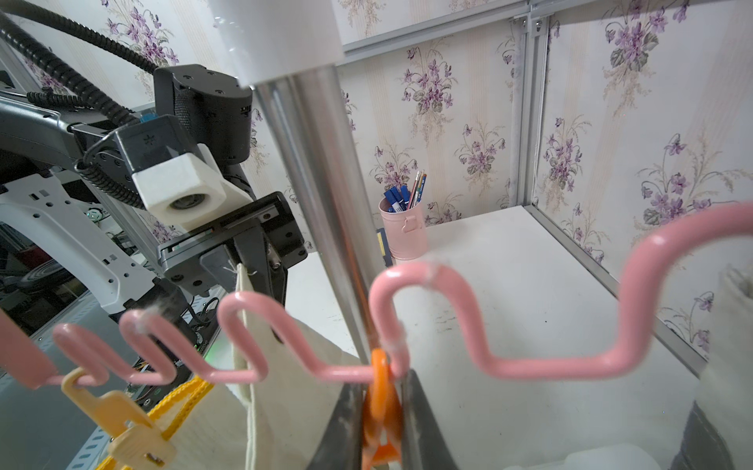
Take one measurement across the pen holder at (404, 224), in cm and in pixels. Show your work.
Actual span ≈ 8.4 cm
Edges: (385, 230), (424, 225)
Span in pixels = √((424 − 385)² + (230 − 225)²) = 39 px
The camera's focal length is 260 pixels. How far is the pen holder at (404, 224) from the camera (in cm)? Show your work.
Depth = focal length × actual span / span in pixels = 260 × 8.4 / 39 = 56.0 cm
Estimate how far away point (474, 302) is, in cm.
6.7
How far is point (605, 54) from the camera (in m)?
0.408
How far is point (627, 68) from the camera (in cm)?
37.8
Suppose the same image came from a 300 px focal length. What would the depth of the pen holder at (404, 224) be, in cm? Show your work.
Depth = focal length × actual span / span in pixels = 300 × 8.4 / 39 = 64.6 cm
